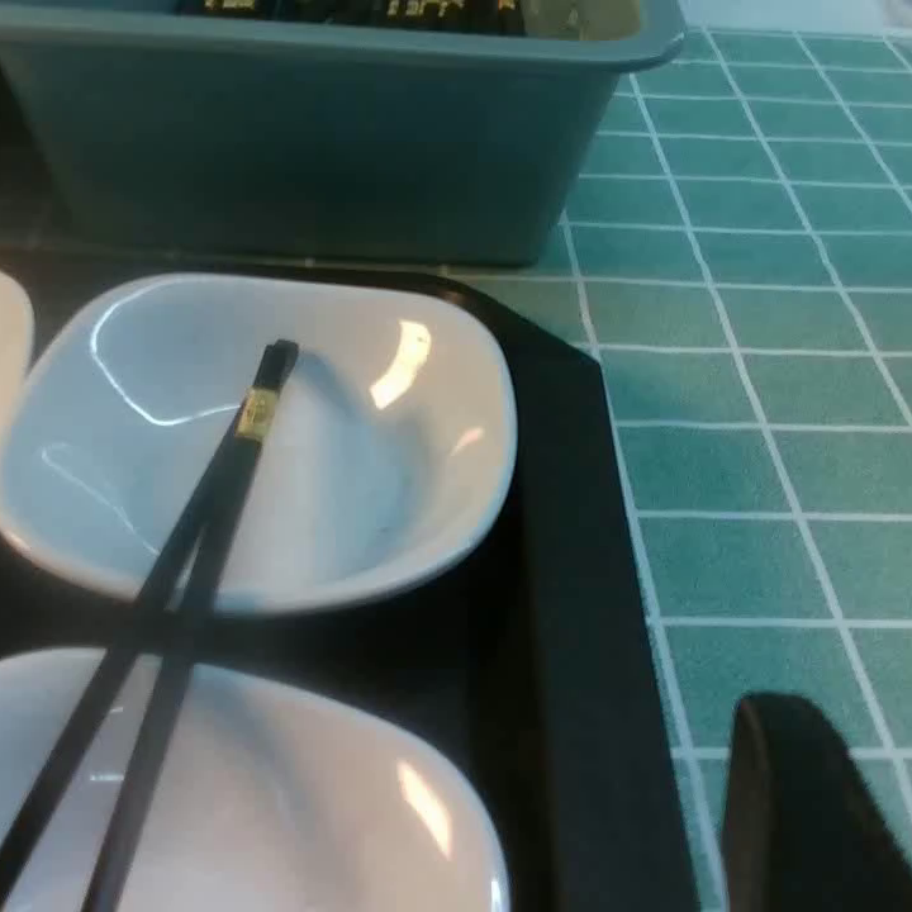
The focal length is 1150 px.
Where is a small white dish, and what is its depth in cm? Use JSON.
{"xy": [386, 464], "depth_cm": 31.8}
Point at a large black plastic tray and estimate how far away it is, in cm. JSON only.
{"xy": [493, 660], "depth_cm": 26.6}
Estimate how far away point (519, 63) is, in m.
0.33
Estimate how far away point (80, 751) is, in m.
0.22
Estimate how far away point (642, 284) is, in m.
0.41
